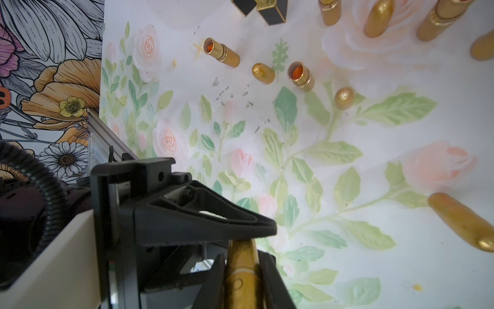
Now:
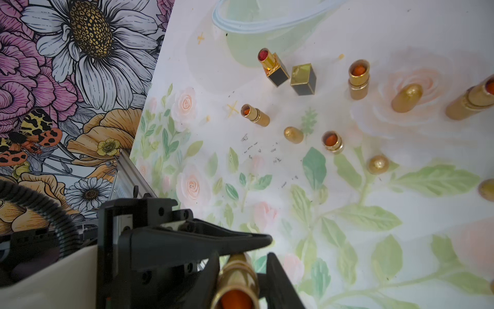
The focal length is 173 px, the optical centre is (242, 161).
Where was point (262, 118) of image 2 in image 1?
[230, 55]
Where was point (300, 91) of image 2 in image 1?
[270, 19]
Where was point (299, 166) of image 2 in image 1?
[271, 108]
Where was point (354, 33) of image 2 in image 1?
out of view
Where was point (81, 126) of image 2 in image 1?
[31, 83]
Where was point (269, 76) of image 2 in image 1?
[235, 1]
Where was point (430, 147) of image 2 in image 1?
[397, 75]
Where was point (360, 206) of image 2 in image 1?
[327, 143]
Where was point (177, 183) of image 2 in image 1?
[153, 140]
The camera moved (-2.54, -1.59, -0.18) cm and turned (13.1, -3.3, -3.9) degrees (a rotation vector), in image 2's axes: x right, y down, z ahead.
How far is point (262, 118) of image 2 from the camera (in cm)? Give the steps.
Same point in image 1: (230, 55)
Lens distortion: small, but non-square pixels can throw off triangulation
Depth by eye ~ 26.1 cm
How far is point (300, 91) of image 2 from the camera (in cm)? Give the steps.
Same point in image 1: (270, 19)
Lens distortion: small, but non-square pixels can throw off triangulation
Depth by eye ~ 24.0 cm
